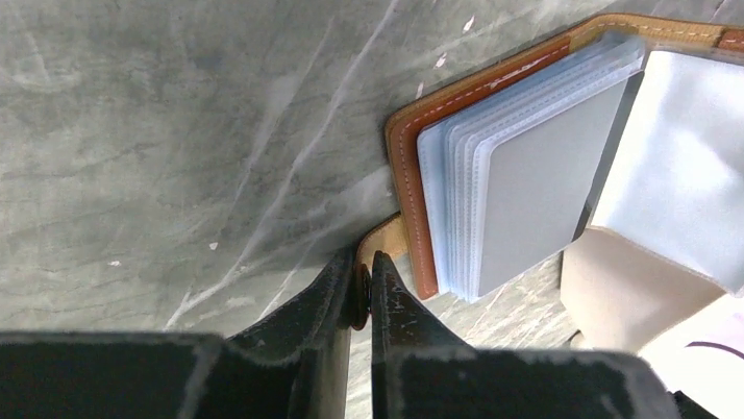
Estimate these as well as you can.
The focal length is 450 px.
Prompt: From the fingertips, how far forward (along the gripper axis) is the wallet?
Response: 3.3 cm

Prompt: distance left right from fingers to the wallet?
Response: right by 8.9 cm

